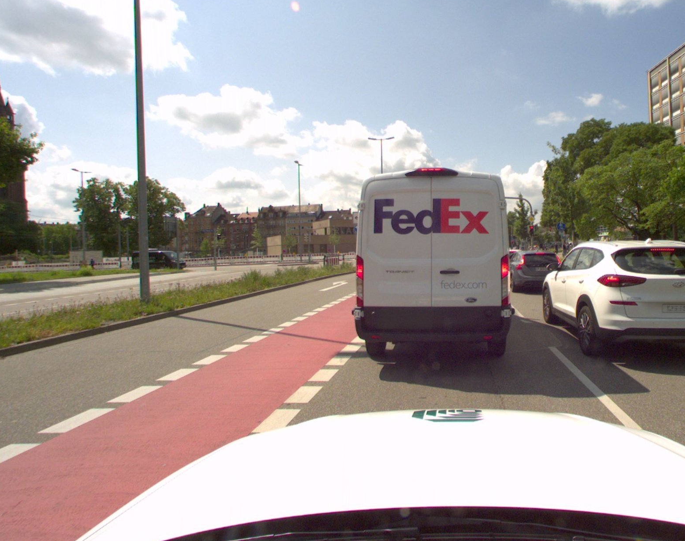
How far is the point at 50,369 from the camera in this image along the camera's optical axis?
6692mm

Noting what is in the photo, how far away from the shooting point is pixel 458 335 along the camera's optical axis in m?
4.99

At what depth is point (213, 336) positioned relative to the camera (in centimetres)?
842

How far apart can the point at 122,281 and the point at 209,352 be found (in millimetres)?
23333

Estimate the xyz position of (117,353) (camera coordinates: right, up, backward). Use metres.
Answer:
(-3.21, -1.20, -7.43)

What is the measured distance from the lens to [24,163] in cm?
2922

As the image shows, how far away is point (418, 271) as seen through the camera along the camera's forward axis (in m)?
5.21

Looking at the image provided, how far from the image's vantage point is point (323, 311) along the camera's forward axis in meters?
11.0

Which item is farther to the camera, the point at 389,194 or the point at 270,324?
the point at 270,324

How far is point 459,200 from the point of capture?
5.13 m

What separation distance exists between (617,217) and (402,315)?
1188 inches

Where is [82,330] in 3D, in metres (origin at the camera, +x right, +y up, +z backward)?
(-4.47, -1.04, -9.05)

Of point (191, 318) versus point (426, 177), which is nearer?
point (426, 177)

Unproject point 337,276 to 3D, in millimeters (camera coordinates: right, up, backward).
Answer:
(-39, -311, -24087)

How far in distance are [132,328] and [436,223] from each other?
6.90 meters

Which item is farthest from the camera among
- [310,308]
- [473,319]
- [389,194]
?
[310,308]

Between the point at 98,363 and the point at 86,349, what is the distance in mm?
1228

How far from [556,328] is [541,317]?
110 centimetres

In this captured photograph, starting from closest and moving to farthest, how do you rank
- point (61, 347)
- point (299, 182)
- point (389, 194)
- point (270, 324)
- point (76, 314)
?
point (389, 194) < point (61, 347) < point (270, 324) < point (76, 314) < point (299, 182)

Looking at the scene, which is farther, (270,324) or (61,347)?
(270,324)

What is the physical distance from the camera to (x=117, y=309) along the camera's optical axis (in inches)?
424

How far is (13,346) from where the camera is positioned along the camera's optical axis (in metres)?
7.88

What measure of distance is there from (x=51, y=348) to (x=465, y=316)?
6685 mm
